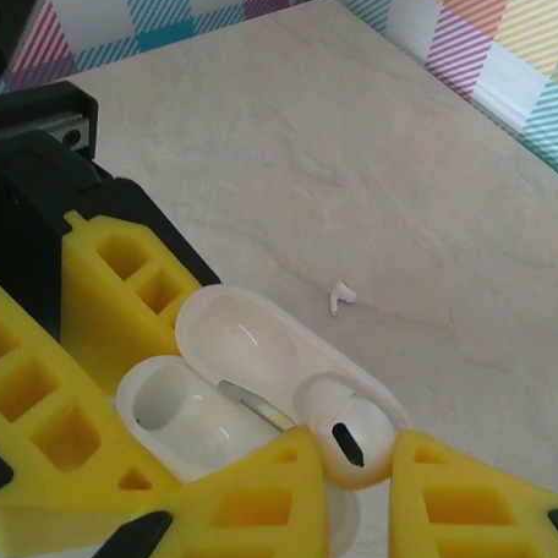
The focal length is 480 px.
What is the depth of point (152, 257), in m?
0.12
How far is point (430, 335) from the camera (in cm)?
44.5
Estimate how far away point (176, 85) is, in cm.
59.0
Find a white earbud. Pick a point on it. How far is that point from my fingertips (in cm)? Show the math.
Where the fingertips would meet: pixel (358, 460), depth ≈ 9.3 cm
White earbud: pixel (346, 431), depth ≈ 8.5 cm
Forward = object depth - fingertip depth = 8.5 - 9.3 = -0.8 cm
Right of the fingertips ≈ -0.2 cm
Down from the fingertips ≈ -0.8 cm
Straight-line distance = sqrt(forward^2 + right^2 + down^2) = sqrt((-0.8)^2 + (-0.2)^2 + (-0.8)^2) = 1.1 cm
